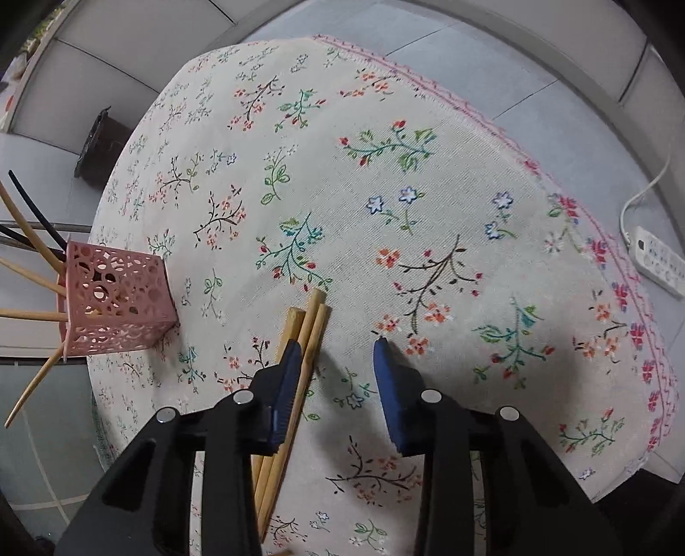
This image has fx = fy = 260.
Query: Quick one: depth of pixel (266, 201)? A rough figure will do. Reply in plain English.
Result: In camera coordinates, pixel (266, 201) has a depth of 16 centimeters.
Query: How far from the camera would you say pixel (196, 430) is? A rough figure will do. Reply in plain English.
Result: The range from the camera to pixel (196, 430) is 6 centimeters.
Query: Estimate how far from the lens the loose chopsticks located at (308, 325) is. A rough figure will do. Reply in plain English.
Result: The estimated depth of the loose chopsticks located at (308, 325) from the camera is 14 centimeters.
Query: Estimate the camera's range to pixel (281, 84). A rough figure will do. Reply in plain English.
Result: The camera's distance to pixel (281, 84) comes out to 17 centimeters.
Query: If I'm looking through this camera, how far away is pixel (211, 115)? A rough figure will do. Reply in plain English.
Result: From the viewpoint of this photo, pixel (211, 115) is 19 centimeters away.
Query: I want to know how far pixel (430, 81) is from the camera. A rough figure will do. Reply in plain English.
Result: Pixel (430, 81) lies at roughly 13 centimeters from the camera.
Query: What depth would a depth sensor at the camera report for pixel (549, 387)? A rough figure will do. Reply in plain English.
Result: In camera coordinates, pixel (549, 387) has a depth of 9 centimeters.
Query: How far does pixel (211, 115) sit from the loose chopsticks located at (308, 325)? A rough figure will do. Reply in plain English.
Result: Measured in 3D, the distance from the loose chopsticks located at (308, 325) to pixel (211, 115) is 22 centimeters.
